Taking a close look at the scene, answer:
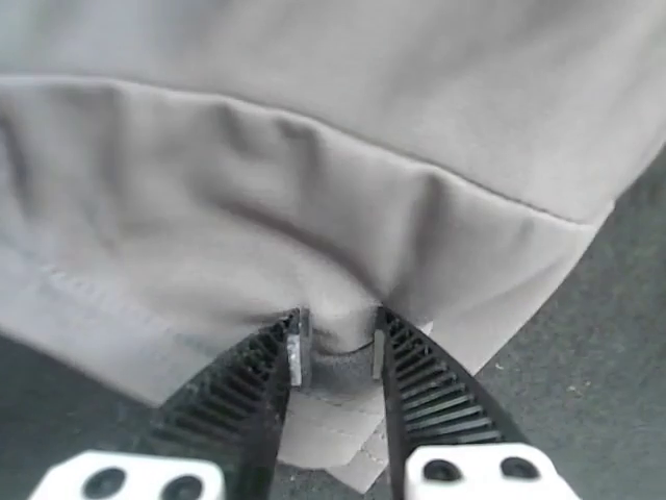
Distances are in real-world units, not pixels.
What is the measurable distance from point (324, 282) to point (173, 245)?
4.4 cm

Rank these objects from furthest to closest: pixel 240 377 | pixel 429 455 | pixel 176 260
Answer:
pixel 176 260
pixel 240 377
pixel 429 455

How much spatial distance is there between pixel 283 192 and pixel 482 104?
0.178 feet

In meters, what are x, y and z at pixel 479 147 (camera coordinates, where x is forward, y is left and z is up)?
(0.118, -0.038, 0.024)

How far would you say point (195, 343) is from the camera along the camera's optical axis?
14.0 cm

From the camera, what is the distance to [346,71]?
115 mm

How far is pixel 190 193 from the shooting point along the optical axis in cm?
12.9

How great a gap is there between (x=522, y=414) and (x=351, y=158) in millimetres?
112

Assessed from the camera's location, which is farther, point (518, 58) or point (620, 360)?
point (620, 360)

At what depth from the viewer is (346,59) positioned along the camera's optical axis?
11.5 centimetres

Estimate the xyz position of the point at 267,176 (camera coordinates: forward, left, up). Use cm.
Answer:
(12.4, 1.6, 1.8)

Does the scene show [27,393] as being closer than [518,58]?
No

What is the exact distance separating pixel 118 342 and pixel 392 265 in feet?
0.275

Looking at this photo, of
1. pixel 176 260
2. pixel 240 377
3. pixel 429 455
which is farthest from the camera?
pixel 176 260

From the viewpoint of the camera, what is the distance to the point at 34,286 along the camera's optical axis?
138 mm

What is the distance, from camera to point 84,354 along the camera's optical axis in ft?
0.466

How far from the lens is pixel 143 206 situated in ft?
0.429

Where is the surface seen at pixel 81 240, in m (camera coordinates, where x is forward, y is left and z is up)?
(0.136, 0.071, 0.001)

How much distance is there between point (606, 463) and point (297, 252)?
0.144m

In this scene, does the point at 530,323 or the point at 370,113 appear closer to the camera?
the point at 370,113

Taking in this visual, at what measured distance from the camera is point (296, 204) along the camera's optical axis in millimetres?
126

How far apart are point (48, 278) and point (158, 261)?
34 mm

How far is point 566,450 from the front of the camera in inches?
6.81
